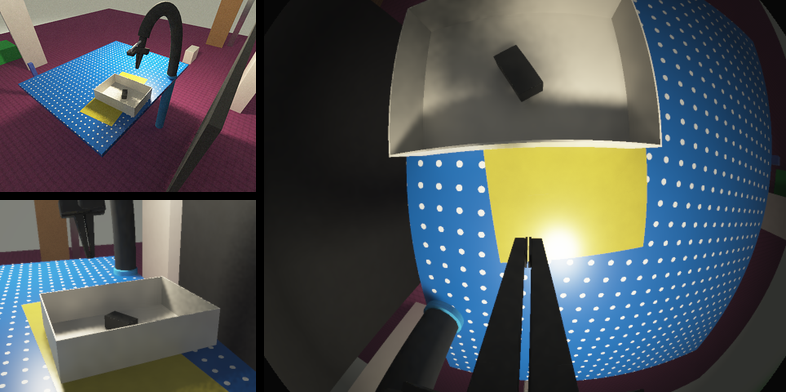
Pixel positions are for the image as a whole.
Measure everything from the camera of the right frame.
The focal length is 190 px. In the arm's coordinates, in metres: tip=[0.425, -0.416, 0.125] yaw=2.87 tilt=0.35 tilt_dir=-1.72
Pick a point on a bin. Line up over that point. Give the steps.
Bin: at (481, 104)
Going straight down, the gripper lands at: (533, 203)
Error right in the picture: about -0.075 m
Error up in the picture: about 0.141 m
Picture right, in the arm's axes = (cos(yaw), sin(yaw)) = (cos(2.87), sin(2.87)) = (-0.963, 0.268)
Picture up, in the arm's axes = (-sin(yaw), cos(yaw)) = (-0.268, -0.963)
Move = error right * picture right + error up * picture up = -0.075 * (-0.963, 0.268) + 0.141 * (-0.268, -0.963) = (0.034, -0.156) m
New position = tip + move = (0.425, -0.416) + (0.034, -0.156) = (0.459, -0.572) m
Length of the move = sqrt(0.034^2 + (-0.156)^2) = 0.160 m
Already lined up (within 0.02 m)? 0.160 >= 0.02, so no
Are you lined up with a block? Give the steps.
Block: at (519, 72)
Going straight down, the gripper lands at: (533, 203)
Error right in the picture: about -0.019 m
Error up in the picture: about 0.172 m
Picture right, in the arm's axes = (cos(yaw), sin(yaw)) = (cos(2.87), sin(2.87)) = (-0.963, 0.268)
Picture up, in the arm's axes = (-sin(yaw), cos(yaw)) = (-0.268, -0.963)
Move = error right * picture right + error up * picture up = -0.019 * (-0.963, 0.268) + 0.172 * (-0.268, -0.963) = (-0.028, -0.171) m
New position = tip + move = (0.425, -0.416) + (-0.028, -0.171) = (0.397, -0.587) m
Length of the move = sqrt((-0.028)^2 + (-0.171)^2) = 0.173 m
Lined up (within 0.02 m)? 0.173 >= 0.02, so no
